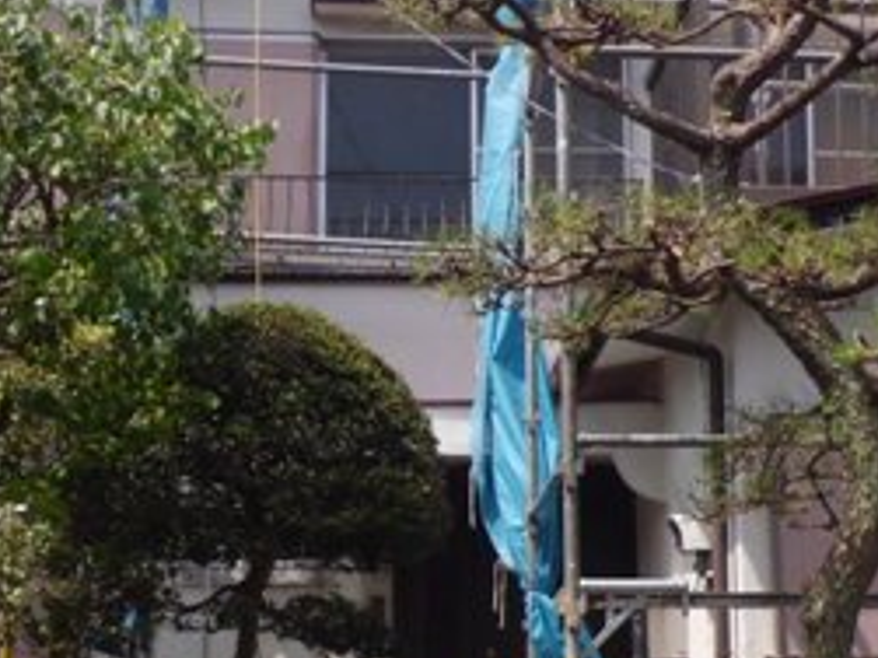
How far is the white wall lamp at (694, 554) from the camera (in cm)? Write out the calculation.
Edge pixels: (683, 513), (705, 586)
Physical size ≈ 29.4 cm
Size in pixels = √((705 - 683)² + (586 - 513)²) = 76 px
Focal length ≈ 1680 px
Distance = focal length · physical size / size in pixels = 1680 · 29.4 / 76 = 649.9 cm
